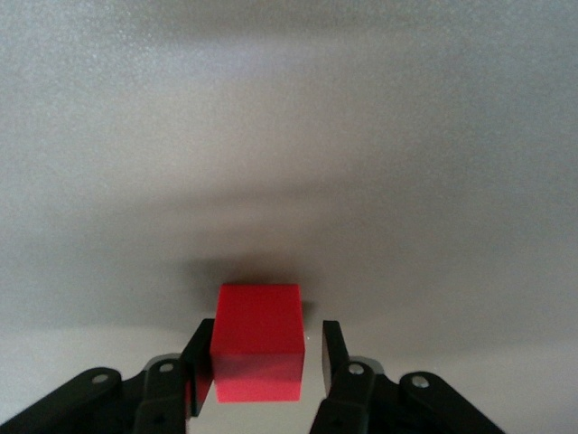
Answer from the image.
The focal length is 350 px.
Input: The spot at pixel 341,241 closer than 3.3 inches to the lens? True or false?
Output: False.
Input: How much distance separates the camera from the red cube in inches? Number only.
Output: 5.0
